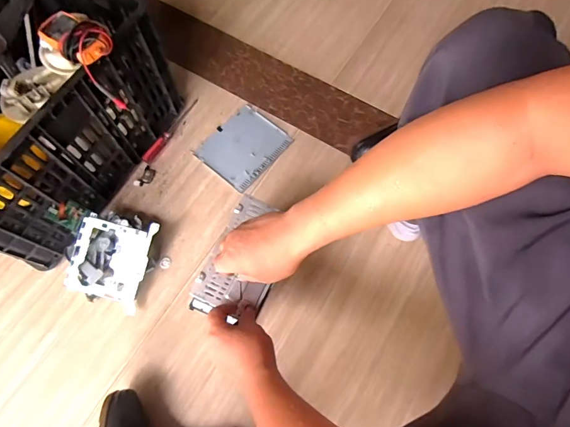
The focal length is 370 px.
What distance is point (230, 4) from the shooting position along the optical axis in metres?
1.054

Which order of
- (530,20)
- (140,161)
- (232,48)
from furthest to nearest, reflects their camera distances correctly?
(232,48) > (140,161) > (530,20)

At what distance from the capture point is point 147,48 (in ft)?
2.287

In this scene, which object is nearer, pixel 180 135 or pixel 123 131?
pixel 123 131

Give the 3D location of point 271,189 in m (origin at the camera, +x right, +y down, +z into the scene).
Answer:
(-0.030, -0.053, 0.819)

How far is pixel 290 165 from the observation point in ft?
2.753

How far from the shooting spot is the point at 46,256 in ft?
2.450

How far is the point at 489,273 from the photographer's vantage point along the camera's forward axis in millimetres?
390

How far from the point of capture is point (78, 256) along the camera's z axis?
28.98 inches

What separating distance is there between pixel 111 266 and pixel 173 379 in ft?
0.804

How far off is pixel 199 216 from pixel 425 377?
0.551 meters

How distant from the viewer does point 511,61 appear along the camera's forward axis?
0.344m

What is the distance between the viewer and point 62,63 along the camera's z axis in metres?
0.632

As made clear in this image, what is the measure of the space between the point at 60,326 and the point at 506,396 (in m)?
0.763

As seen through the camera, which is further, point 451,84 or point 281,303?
point 281,303

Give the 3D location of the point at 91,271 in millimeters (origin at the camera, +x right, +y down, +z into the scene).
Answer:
(-376, 112, 729)

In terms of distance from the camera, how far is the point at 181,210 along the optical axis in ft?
2.658

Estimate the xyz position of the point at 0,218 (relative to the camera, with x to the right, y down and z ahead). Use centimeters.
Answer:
(-45.6, 0.8, 60.6)

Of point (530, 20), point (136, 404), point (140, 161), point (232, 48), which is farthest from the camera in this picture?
point (232, 48)

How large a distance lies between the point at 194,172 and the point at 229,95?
226 millimetres

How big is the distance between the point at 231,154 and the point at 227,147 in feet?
0.066

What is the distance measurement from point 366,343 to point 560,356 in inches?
16.54

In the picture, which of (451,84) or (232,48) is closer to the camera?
(451,84)
